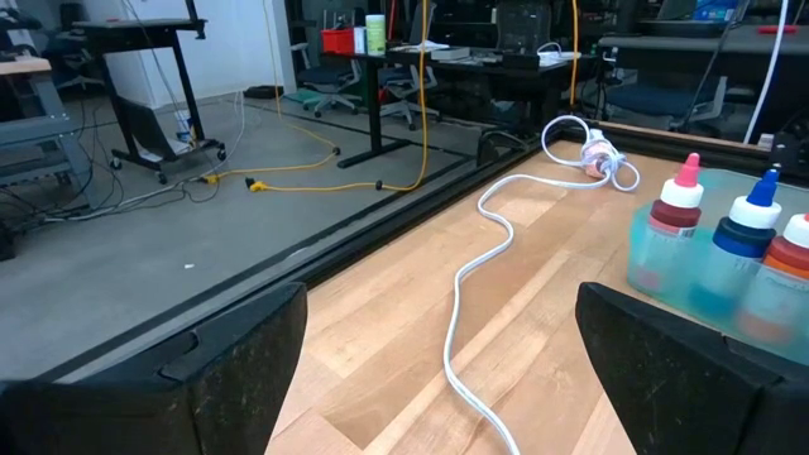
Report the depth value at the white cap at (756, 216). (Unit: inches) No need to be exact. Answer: About 11 inches.
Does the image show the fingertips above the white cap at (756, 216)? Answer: No.
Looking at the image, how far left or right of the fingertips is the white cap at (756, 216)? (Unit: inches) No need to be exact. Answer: My estimate is 9 inches right.
